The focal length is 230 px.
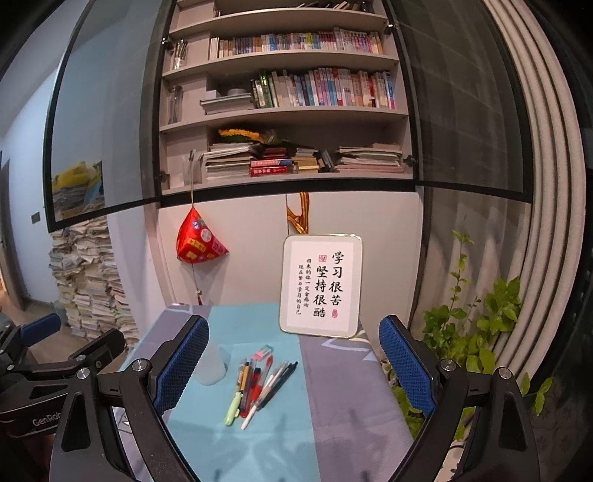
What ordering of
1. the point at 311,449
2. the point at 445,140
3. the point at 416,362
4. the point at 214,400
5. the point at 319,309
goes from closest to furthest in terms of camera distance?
the point at 416,362
the point at 311,449
the point at 214,400
the point at 319,309
the point at 445,140

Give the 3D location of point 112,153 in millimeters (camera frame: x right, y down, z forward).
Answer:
(-714, -392, 617)

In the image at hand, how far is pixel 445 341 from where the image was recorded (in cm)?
47.1

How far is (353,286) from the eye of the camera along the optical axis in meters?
0.507

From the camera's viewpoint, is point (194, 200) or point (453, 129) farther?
point (194, 200)

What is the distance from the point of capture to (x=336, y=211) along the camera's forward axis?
797 millimetres

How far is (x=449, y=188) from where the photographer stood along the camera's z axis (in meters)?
0.587

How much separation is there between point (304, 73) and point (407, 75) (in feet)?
1.459

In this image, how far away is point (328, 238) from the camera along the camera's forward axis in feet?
1.757

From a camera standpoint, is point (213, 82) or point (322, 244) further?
point (213, 82)

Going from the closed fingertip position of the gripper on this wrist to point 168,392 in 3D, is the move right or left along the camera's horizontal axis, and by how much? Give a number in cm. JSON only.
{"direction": "left", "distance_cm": 4.9}

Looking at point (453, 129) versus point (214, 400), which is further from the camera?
point (453, 129)

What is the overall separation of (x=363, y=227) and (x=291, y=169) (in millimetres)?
337

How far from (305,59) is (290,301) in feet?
3.038

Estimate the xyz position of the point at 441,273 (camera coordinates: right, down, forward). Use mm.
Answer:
(600, 83, 798)

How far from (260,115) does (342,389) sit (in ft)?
2.912

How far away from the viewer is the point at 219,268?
33.55 inches

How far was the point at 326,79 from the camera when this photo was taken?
763 millimetres

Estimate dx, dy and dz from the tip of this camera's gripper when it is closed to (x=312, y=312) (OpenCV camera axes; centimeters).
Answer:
(4.1, 10.1, 39.5)

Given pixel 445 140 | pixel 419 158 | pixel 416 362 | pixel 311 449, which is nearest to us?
pixel 416 362

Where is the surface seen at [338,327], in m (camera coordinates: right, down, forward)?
(0.101, 0.171, 0.504)

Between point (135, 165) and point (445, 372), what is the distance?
3.071 feet

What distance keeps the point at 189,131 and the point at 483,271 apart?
3.847ft

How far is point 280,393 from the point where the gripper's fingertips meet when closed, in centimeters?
31.7

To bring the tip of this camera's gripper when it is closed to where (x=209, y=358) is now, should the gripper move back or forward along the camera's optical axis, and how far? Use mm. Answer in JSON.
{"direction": "forward", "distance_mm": 233}

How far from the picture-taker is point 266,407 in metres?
0.328

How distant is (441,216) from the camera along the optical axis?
76.5cm
